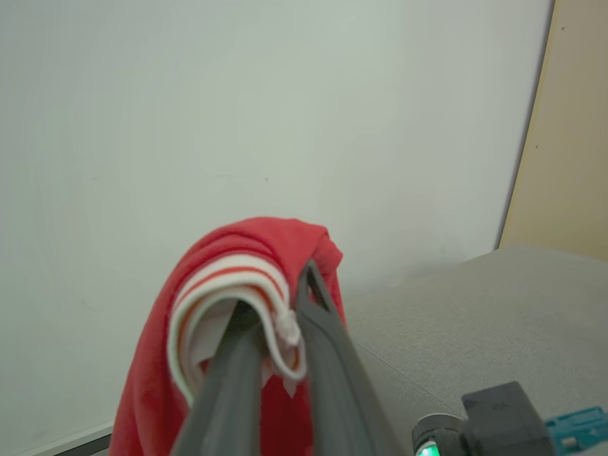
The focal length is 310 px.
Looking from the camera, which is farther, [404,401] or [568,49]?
[568,49]

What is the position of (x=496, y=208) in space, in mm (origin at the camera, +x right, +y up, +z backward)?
(900, 92, -1516)

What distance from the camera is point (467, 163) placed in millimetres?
1257

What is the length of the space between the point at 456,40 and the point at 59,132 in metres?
1.15

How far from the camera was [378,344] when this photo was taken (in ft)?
1.92

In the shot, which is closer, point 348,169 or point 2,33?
point 2,33

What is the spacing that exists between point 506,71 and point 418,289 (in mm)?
1050

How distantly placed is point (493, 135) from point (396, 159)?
2.028 ft

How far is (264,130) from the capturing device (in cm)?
70.6

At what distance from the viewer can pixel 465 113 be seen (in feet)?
3.83

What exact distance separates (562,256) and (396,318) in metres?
0.67

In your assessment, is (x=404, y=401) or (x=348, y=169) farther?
(x=348, y=169)

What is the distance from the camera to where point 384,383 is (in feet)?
1.74

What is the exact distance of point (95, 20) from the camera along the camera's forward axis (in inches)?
18.61

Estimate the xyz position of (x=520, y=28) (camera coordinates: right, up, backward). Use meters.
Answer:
(0.845, 0.780, -1.259)

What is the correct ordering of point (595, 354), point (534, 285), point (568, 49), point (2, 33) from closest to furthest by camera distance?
point (2, 33) → point (595, 354) → point (534, 285) → point (568, 49)

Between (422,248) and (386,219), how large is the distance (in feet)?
0.89

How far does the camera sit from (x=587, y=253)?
4.290 ft

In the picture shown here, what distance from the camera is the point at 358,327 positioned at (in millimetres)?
633

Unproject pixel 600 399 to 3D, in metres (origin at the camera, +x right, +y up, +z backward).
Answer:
(0.426, -0.246, -0.442)

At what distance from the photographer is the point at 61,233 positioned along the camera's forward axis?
0.50 m

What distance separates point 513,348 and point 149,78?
799 mm

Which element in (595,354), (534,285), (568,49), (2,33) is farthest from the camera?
(568,49)
